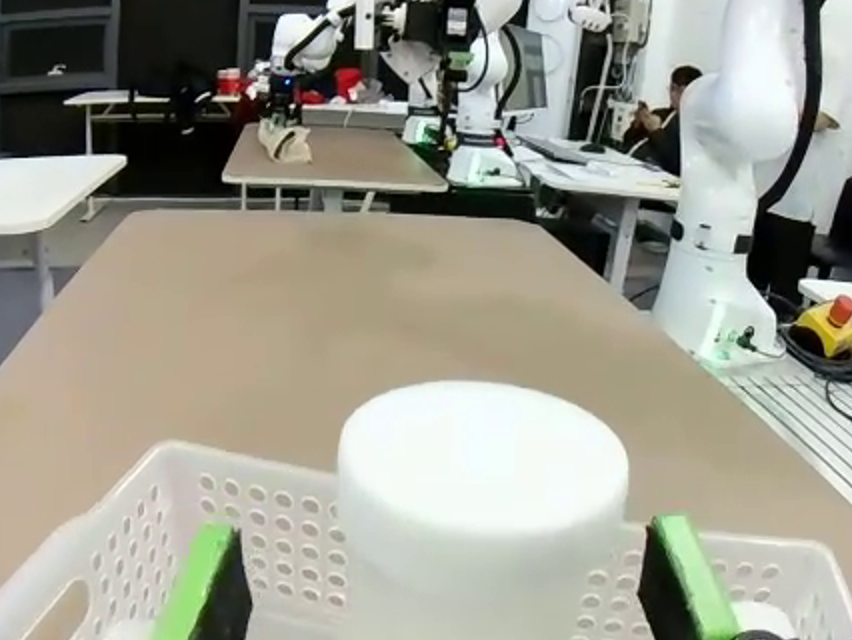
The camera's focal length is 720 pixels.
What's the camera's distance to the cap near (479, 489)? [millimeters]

The depth is 117 millimeters.

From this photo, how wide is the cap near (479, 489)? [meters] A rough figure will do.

Around 0.05 meters across.

